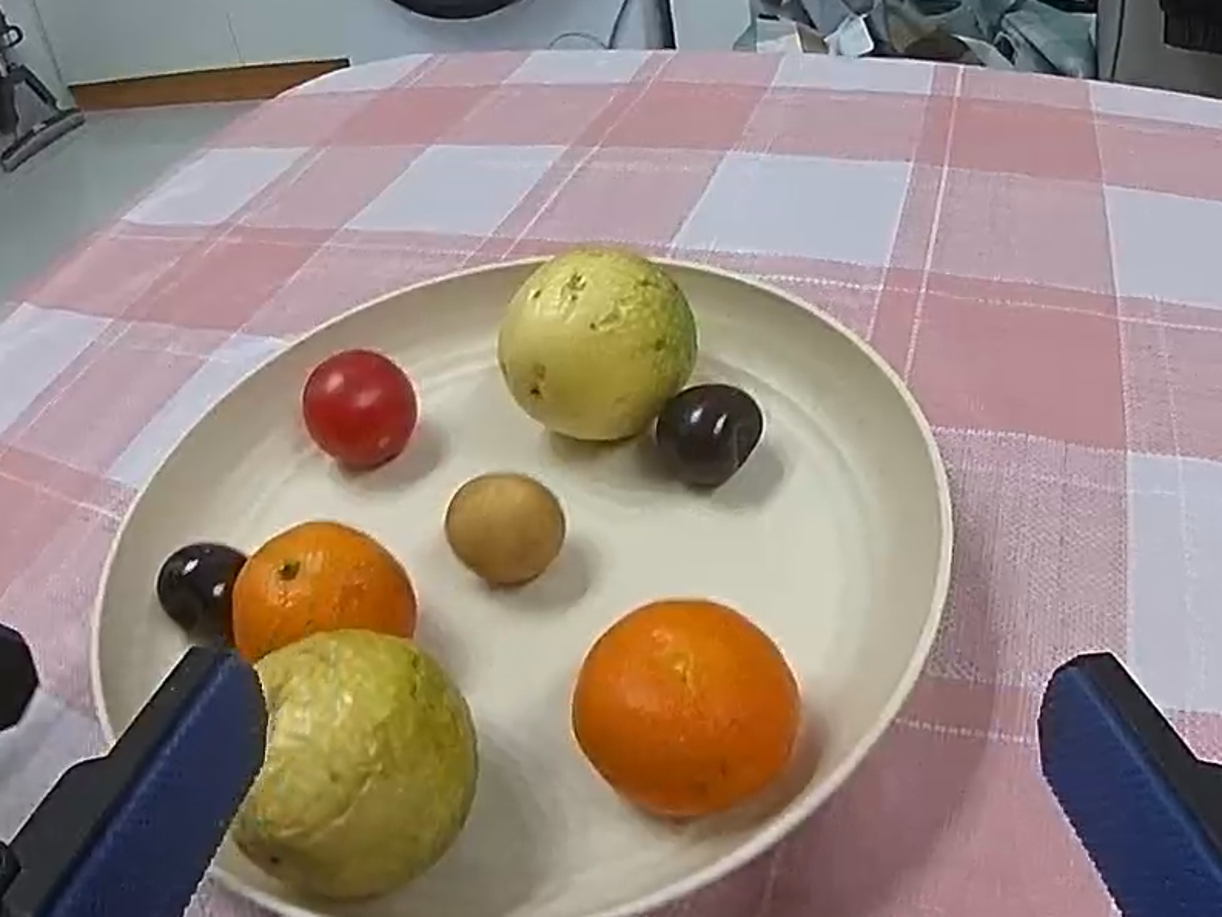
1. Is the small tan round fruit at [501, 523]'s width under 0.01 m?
no
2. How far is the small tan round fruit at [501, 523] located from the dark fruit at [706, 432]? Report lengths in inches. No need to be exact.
approx. 2 in
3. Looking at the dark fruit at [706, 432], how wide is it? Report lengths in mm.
approx. 24 mm
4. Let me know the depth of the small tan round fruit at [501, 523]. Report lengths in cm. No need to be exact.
approx. 20 cm
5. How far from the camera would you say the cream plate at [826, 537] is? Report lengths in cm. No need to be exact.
approx. 21 cm
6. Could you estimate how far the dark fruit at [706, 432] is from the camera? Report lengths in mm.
approx. 221 mm
